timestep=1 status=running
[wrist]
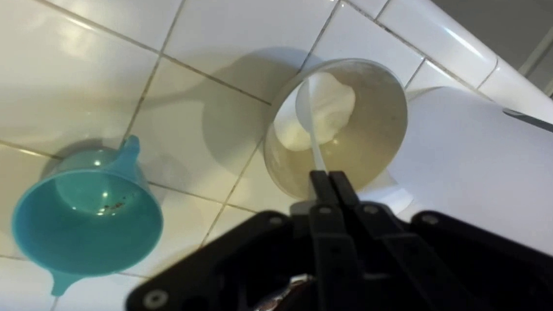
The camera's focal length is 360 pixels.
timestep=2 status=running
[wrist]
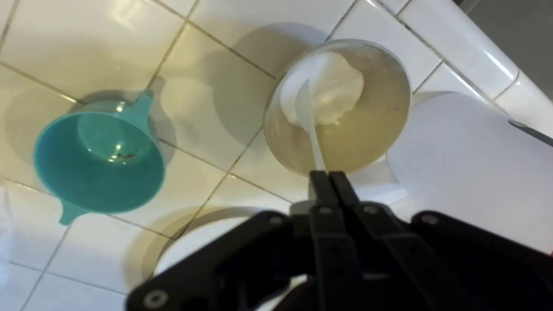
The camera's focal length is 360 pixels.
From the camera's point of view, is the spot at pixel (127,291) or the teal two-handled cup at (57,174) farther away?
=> spot at pixel (127,291)
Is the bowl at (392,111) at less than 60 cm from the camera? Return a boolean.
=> True
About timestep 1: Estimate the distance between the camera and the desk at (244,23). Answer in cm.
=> 27.8
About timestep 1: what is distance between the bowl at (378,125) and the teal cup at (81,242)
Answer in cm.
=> 26.5
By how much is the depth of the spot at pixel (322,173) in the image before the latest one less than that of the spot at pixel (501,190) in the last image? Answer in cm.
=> 10.7
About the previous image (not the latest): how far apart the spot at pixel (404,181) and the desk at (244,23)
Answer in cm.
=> 21.0
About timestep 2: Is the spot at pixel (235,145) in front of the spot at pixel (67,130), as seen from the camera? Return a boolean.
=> False
